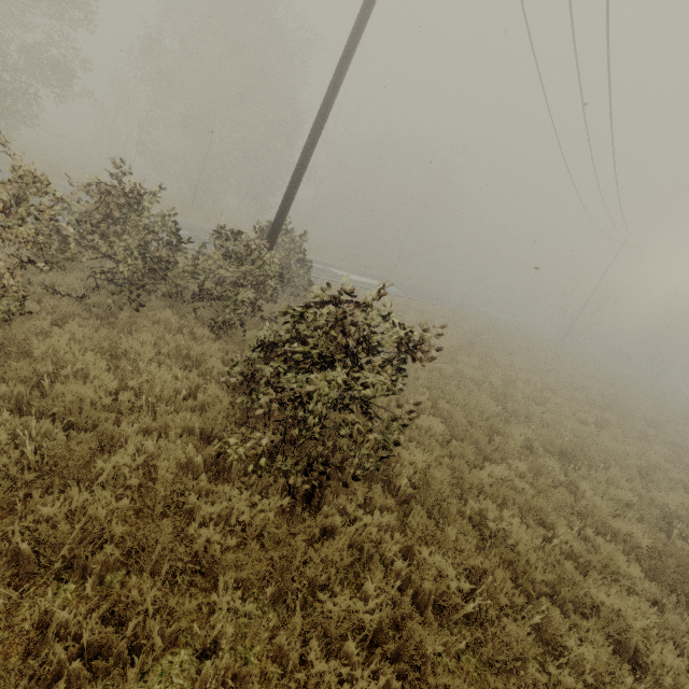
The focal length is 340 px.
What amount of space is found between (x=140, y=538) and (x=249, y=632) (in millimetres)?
1397

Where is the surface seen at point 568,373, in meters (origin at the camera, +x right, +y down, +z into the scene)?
(14.04, 1.78, 21.55)

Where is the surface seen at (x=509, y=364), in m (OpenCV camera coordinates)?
(8.68, 1.05, 18.09)

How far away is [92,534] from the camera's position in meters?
3.16

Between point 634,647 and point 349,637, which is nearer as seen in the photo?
point 349,637

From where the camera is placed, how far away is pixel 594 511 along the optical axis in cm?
678

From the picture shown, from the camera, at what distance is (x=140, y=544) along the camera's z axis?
10.5ft

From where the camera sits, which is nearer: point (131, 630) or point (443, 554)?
point (131, 630)

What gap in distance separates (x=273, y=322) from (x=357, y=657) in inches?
290

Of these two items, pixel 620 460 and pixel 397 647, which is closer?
pixel 397 647

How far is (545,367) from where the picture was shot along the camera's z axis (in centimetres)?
1975

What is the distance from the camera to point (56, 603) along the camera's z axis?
2766mm

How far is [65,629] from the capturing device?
8.82 feet

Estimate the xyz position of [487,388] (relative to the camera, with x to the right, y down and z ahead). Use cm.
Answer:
(488, 149, 1178)

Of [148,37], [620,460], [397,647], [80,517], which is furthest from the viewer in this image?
[148,37]

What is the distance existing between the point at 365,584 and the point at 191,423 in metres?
3.20

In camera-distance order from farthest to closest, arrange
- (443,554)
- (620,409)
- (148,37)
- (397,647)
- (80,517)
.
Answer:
1. (148,37)
2. (620,409)
3. (443,554)
4. (397,647)
5. (80,517)

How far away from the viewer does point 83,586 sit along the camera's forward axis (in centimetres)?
307

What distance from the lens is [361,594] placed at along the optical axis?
377 centimetres

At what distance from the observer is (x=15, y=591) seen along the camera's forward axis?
2.87m

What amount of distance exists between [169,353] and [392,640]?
220 inches
